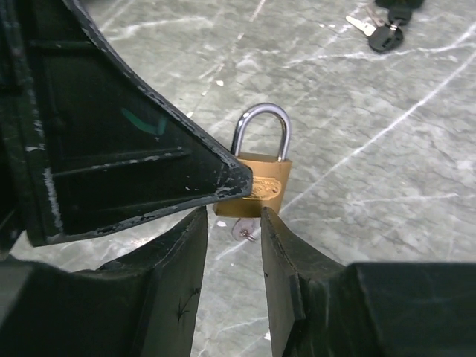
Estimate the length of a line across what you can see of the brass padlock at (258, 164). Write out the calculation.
Real span ≈ 5.7 cm
Edge pixels: (244, 217), (275, 105)
Apparent span = √((275 − 244)² + (217 − 105)²) = 116 px
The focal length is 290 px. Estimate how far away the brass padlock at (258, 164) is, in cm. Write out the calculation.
Depth = focal length × real span ÷ apparent span = 290 × 5.7 ÷ 116 = 14.2 cm
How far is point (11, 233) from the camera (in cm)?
8.3
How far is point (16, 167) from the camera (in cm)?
8.4
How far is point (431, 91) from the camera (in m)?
0.280
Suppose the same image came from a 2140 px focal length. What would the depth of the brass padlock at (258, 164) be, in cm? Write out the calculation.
Depth = focal length × real span ÷ apparent span = 2140 × 5.7 ÷ 116 = 105.2 cm
